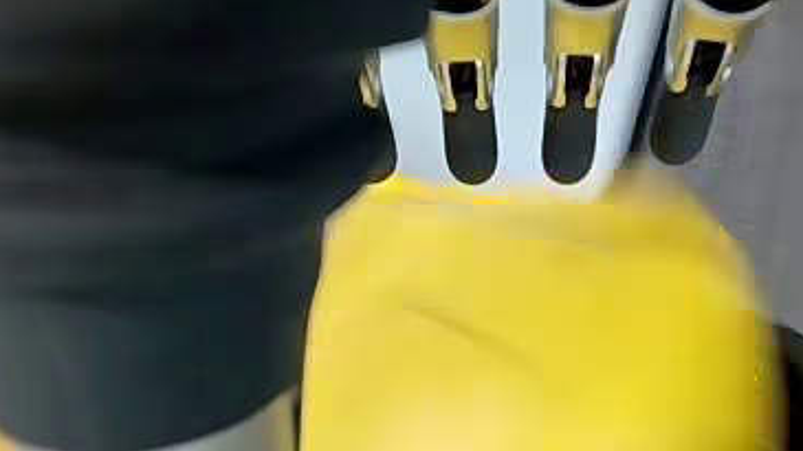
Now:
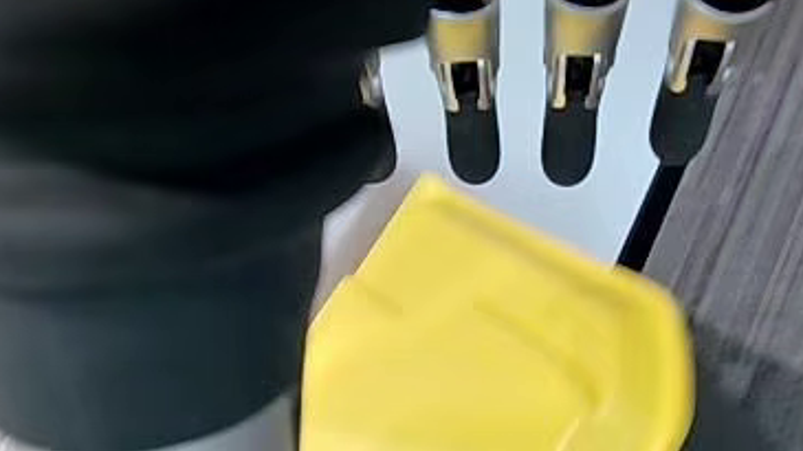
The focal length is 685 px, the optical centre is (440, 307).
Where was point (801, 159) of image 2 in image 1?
[782, 132]
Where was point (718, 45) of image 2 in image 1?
on the gripper
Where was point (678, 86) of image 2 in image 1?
on the gripper
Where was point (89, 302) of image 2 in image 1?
on the gripper
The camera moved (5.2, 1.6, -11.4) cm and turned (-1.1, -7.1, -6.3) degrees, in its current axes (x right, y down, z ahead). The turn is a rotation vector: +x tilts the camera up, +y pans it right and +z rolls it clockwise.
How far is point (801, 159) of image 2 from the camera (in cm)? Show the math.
Same point in image 1: (782, 132)
Lens distortion: small
Without the rotation = (782, 132) rotated by (1.1, 7.1, 6.3) degrees = (918, 151)
Disparity in x = 918 - 801 = 117 px
Pixels from centre = 918 - 440 = 478 px
Depth = (focal length * move right - pixels from centre * move ahead) / disparity = (685 * 5.2 - 478 * (-11.4)) / 117 = (3562 - (-5449.2)) / 117 = 9011.2 / 117 = 77.0 cm
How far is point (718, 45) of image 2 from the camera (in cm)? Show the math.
Same point in image 1: it moves with the camera, so can't triangulate
Estimated depth ≈ 14.5 cm
